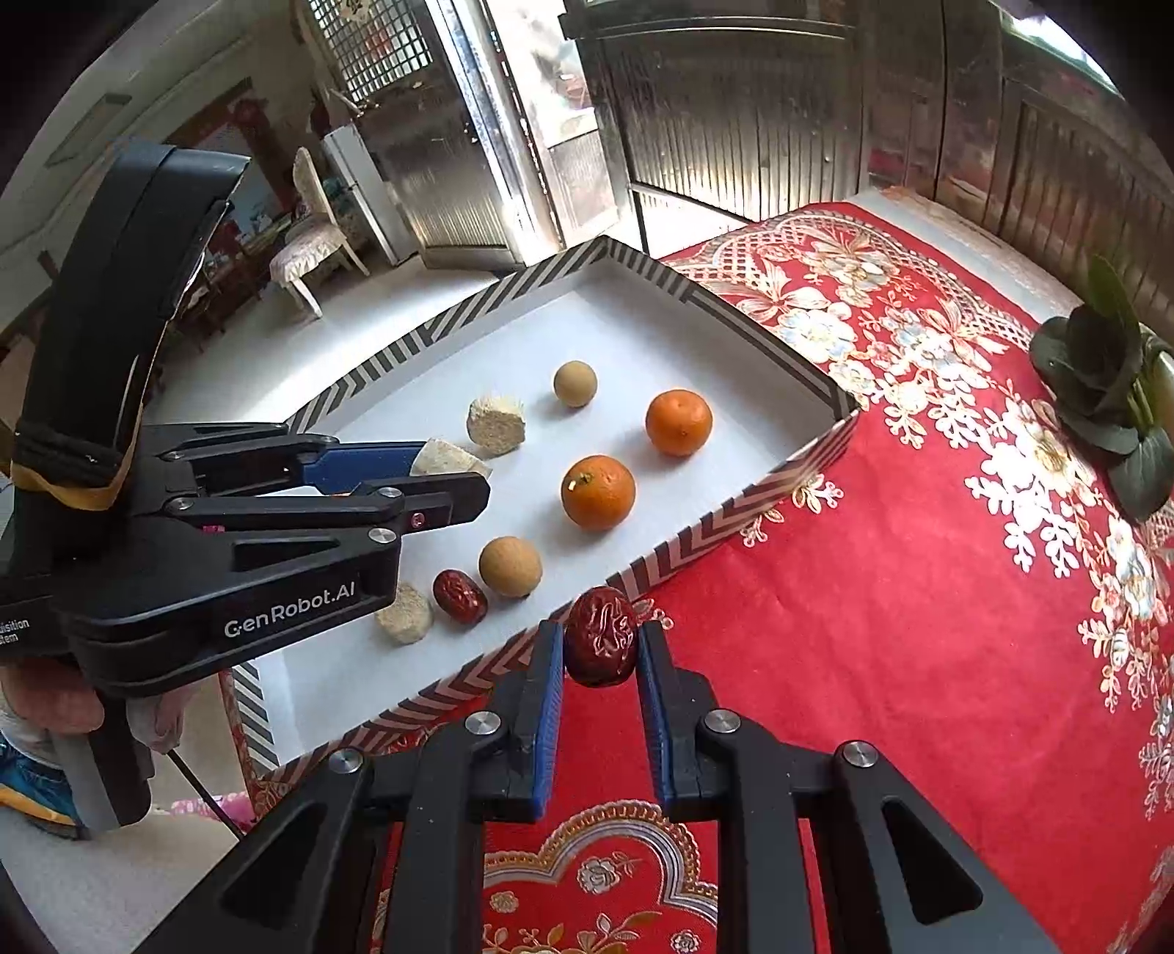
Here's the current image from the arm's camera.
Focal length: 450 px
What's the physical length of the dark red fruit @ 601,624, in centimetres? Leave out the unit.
2.7

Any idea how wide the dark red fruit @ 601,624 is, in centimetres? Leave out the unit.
1.9

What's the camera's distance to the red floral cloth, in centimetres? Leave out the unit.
15.4

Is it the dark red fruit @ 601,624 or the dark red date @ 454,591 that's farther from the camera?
dark red date

